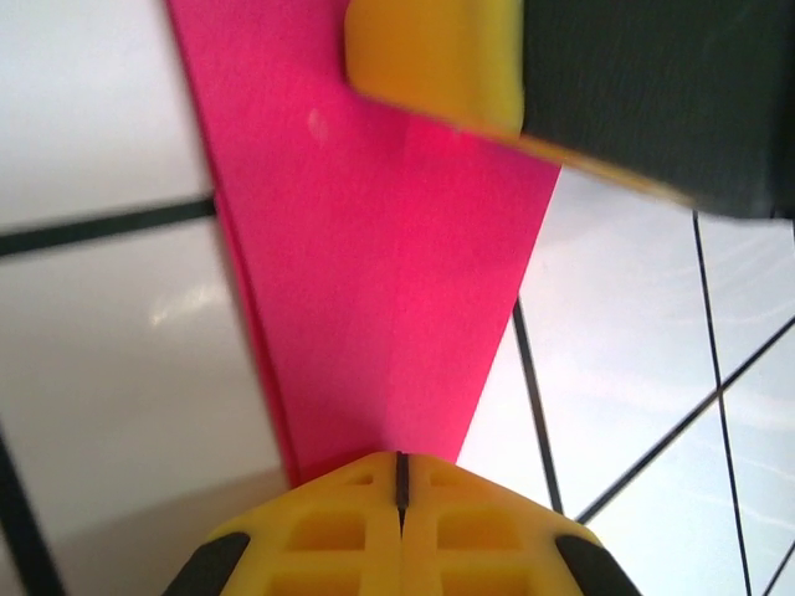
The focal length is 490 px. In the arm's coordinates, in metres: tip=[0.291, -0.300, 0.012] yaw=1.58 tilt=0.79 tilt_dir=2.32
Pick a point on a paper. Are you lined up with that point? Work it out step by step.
Paper: at (373, 273)
Going straight down, the gripper lands at: (389, 473)
Offset right in the picture: about -0.005 m
Offset up in the picture: about 0.039 m
Picture right, in the arm's axes = (cos(yaw), sin(yaw)) = (cos(1.58), sin(1.58)) = (-0.009, 1.000)
Picture up, in the arm's axes = (-sin(yaw), cos(yaw)) = (-1.000, -0.009)
Move = offset right * picture right + offset up * picture up = -0.005 * (-0.009, 1.000) + 0.039 * (-1.000, -0.009) = (-0.039, -0.005) m
Target = tip + move = (0.291, -0.300) + (-0.039, -0.005) = (0.252, -0.305) m
Length of the move = sqrt((-0.039)^2 + (-0.005)^2) = 0.039 m
Lined up (within 0.02 m)? 0.039 >= 0.02, so no
